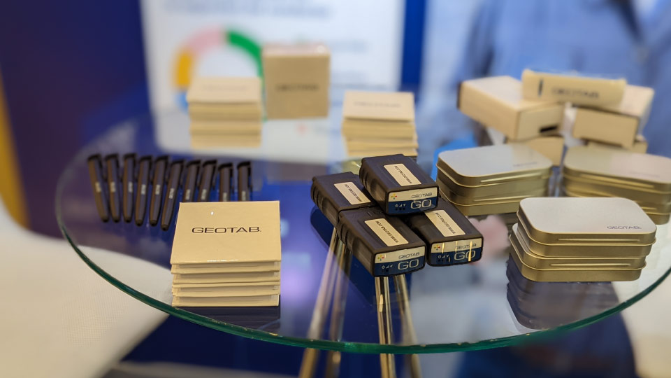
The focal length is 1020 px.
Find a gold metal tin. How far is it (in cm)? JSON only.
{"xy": [574, 260], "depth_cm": 86.3}
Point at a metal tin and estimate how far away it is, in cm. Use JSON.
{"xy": [568, 273], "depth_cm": 86.3}
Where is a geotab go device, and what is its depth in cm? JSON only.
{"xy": [381, 241], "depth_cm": 83.9}
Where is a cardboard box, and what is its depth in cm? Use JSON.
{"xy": [507, 107], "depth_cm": 107.4}
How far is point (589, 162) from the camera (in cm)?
101.1
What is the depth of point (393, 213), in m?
0.878
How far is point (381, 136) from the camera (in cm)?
112.2
